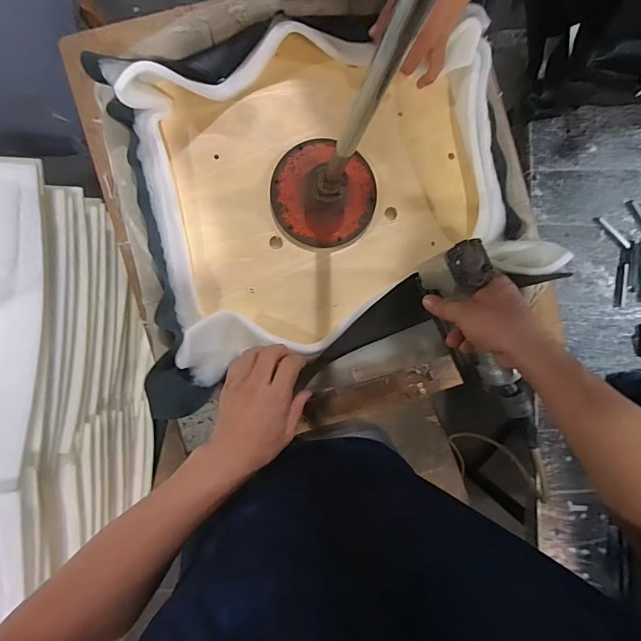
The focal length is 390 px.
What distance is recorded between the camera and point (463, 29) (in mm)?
499

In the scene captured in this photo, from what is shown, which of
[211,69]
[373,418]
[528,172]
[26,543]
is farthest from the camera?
[373,418]

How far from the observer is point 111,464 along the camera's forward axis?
41.01 inches

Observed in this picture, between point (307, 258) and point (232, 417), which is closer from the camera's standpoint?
point (232, 417)

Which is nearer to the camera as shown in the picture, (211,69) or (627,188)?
(211,69)

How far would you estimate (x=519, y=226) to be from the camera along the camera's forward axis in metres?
0.561

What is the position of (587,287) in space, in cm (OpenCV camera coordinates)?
(63.5, -8.0, 96.9)

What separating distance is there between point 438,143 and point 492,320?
30.0cm

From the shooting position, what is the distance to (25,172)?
0.672 meters

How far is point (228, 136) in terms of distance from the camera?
537 millimetres

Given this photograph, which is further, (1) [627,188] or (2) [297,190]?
(1) [627,188]

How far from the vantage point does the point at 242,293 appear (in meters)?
0.541

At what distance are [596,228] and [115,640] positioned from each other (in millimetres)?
1162

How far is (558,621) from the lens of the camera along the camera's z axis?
0.273 metres

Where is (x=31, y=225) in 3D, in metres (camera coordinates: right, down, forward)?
(-0.542, -0.178, 0.699)

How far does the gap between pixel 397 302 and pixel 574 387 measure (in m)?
0.231

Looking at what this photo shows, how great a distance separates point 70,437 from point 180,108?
740mm

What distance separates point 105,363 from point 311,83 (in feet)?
2.790

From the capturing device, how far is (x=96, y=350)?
951 millimetres

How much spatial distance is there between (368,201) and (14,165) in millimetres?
632

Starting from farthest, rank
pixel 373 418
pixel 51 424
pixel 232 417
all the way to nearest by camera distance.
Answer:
pixel 373 418, pixel 51 424, pixel 232 417

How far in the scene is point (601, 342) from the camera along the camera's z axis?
0.984 metres

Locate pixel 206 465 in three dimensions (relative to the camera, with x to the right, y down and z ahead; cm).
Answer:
(-11.9, 14.9, 39.7)
